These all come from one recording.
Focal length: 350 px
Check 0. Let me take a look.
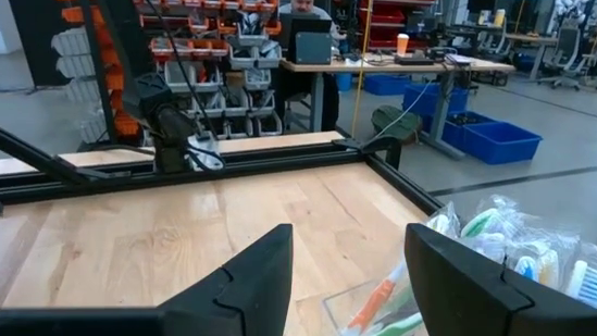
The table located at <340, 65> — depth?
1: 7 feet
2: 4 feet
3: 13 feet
1
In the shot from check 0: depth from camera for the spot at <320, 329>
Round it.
1 foot
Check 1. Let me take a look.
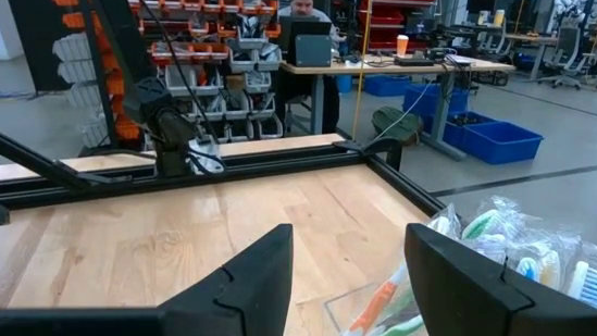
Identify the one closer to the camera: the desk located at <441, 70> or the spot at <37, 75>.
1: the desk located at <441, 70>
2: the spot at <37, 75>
1
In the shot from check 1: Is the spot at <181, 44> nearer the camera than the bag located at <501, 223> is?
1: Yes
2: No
2
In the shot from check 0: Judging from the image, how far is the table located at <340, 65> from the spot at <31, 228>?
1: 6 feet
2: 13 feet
1
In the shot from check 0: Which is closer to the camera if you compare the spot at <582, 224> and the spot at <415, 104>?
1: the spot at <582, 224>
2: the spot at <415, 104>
1
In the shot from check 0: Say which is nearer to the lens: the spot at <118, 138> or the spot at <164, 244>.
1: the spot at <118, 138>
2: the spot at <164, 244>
2
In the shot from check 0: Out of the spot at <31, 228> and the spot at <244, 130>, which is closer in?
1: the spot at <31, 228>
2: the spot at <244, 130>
1
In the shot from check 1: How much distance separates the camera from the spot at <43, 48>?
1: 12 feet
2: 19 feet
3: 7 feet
1
